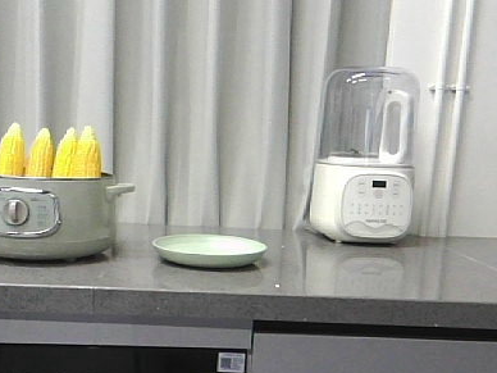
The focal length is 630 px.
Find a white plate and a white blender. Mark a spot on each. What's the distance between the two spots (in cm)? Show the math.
White plate: at (167, 245), depth ≈ 112.0 cm
White blender: at (363, 172), depth ≈ 129.1 cm
Gap across the image ≈ 41.3 cm
Depth gap = 129.1 - 112.0 = 17.1 cm
Distance = √(gap across the image² + depth gap²) = √(41.3² + 17.1²) = 44.7 cm
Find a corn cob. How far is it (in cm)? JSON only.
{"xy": [9, 162], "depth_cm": 108.6}
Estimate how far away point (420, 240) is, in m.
1.46
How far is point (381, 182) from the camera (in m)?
1.29
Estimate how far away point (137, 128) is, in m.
1.47
